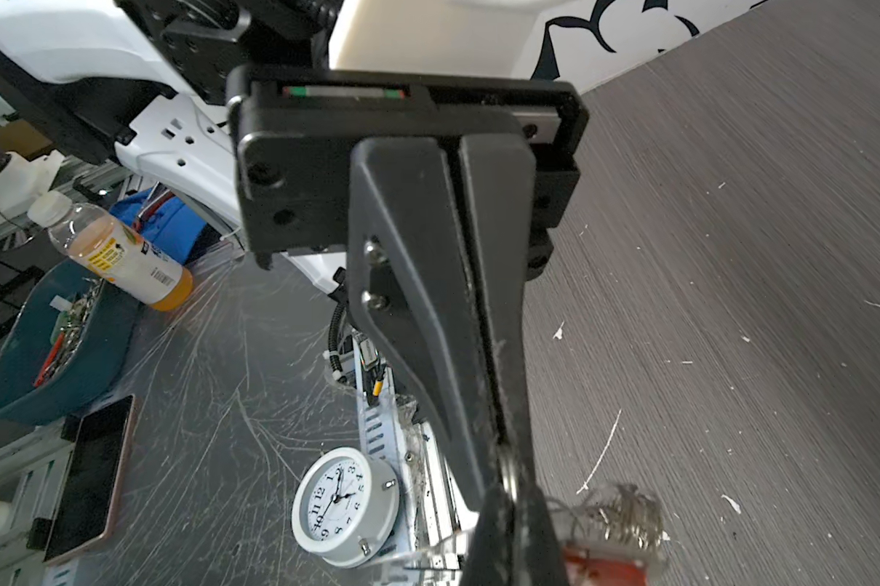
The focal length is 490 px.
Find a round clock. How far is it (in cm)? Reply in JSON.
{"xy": [345, 503], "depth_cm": 43.1}
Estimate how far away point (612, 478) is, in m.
0.420
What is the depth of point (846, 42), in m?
0.628
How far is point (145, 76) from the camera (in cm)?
29.5
